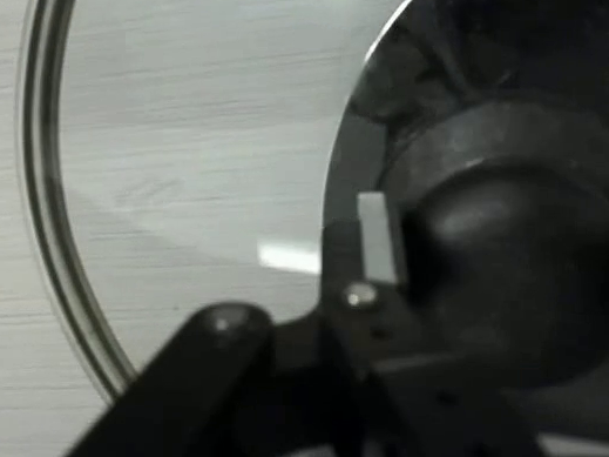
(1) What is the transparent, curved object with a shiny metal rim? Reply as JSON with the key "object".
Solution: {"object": "glass lid"}
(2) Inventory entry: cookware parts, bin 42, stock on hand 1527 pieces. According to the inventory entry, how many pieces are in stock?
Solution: The entry lists 1527 pieces in stock.
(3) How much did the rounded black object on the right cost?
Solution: The photo can't tell us what the rounded black object cost.
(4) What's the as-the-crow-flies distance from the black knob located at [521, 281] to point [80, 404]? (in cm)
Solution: 37.2
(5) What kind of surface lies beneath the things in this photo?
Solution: They are on a pale surface with a wood-grain pattern.
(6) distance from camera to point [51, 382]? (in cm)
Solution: 47.9
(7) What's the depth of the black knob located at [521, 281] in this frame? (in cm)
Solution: 15.2
